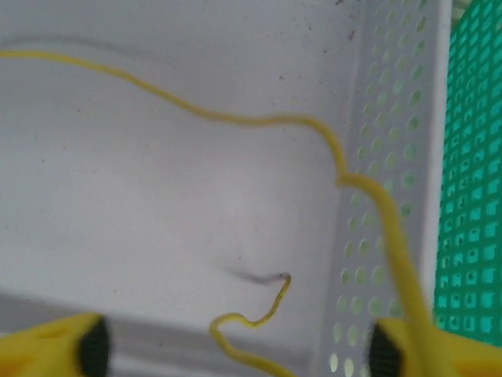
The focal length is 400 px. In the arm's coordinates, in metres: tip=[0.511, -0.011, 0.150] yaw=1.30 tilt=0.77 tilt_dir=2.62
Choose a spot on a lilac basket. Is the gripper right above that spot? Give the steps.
Lilac basket: pixel (99, 206)
Where the gripper would land: (179, 320)
Offset right in the picture ~ -0.046 m
Offset up in the picture ~ 0.059 m
Picture right, in the arm's axes = (cos(yaw), sin(yaw)) = (cos(1.30), sin(1.30)) = (0.267, 0.964)
Picture up, in the arm's axes = (-sin(yaw), cos(yaw)) = (-0.964, 0.267)
Move = offset right * picture right + offset up * picture up = -0.046 * (0.267, 0.964) + 0.059 * (-0.964, 0.267) = (-0.069, -0.029) m
Goal = tip + move = (0.511, -0.011) + (-0.069, -0.029) = (0.442, -0.040) m
Length of the move = sqrt((-0.069)**2 + (-0.029)**2) = 0.075 m
Lined up (within 0.02 m)? 0.075 >= 0.02, so no
